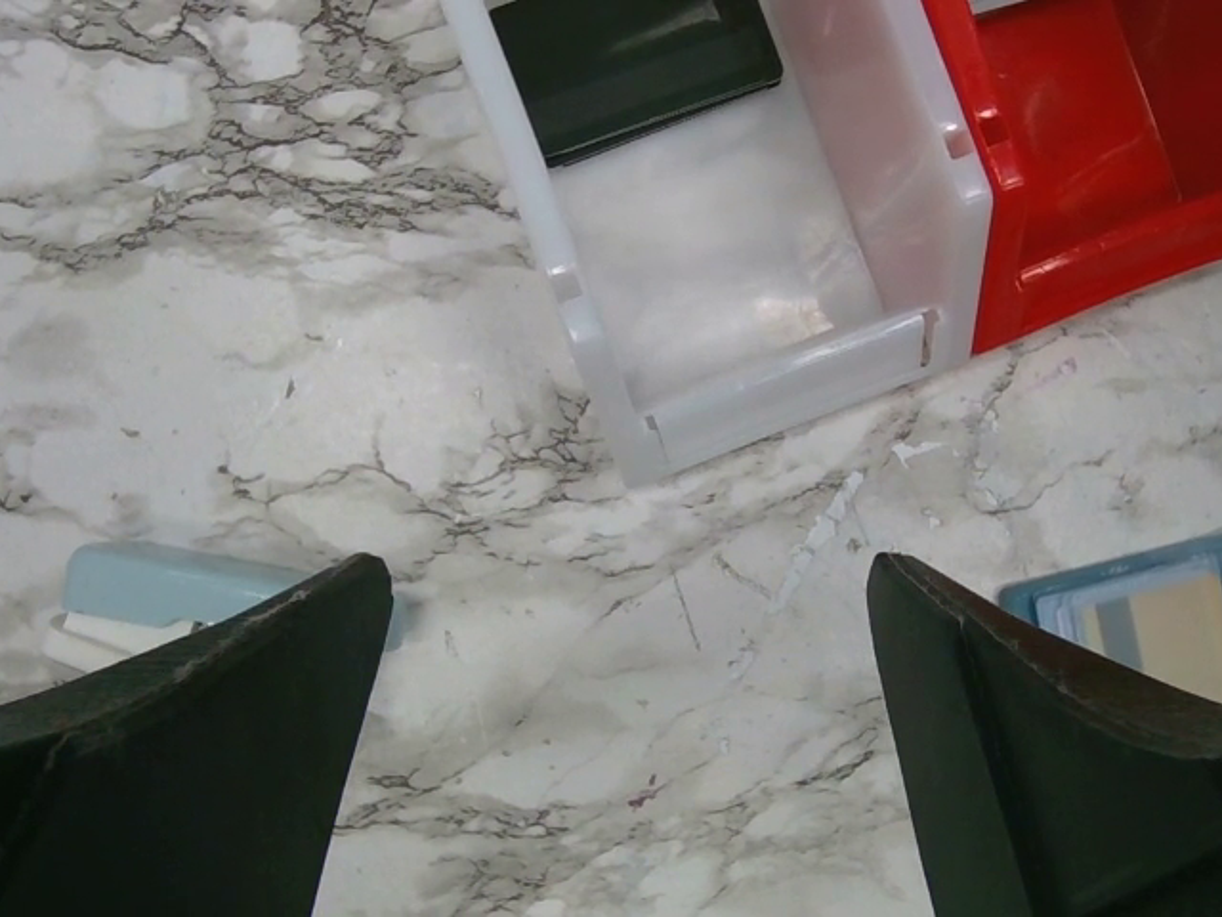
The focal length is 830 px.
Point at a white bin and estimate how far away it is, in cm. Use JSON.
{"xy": [757, 243], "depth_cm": 29.3}
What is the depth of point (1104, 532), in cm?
30.4
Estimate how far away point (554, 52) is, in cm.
28.1
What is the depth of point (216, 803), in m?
0.090
